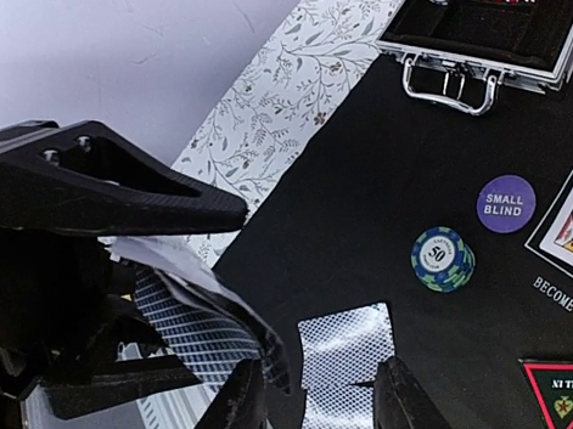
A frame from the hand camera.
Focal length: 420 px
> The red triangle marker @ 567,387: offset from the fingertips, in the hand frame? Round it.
I can touch the red triangle marker @ 567,387 with my fingertips by moving 16 cm to the right, 12 cm down and 6 cm forward.
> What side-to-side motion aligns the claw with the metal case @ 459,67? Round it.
The side-to-side move that centers the gripper on the metal case @ 459,67 is 13 cm to the right.
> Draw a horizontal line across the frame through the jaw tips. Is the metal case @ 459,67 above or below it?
In the frame, the metal case @ 459,67 is above the jaw tips.
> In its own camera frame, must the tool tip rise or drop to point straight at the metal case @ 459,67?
To point straight at the metal case @ 459,67, the robot's hand shifts in its camera picture up.
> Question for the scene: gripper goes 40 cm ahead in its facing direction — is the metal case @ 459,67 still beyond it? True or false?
false
